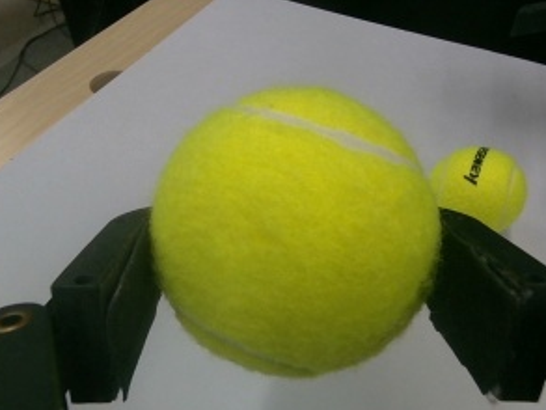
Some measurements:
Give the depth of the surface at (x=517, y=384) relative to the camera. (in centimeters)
approx. 7.4 cm
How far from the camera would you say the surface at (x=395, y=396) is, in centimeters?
approx. 24.3 cm
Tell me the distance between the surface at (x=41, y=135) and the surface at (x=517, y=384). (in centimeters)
approx. 38.5 cm
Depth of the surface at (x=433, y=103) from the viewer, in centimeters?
approx. 43.4 cm
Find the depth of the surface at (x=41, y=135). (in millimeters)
approx. 350 mm
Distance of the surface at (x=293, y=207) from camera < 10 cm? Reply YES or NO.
YES
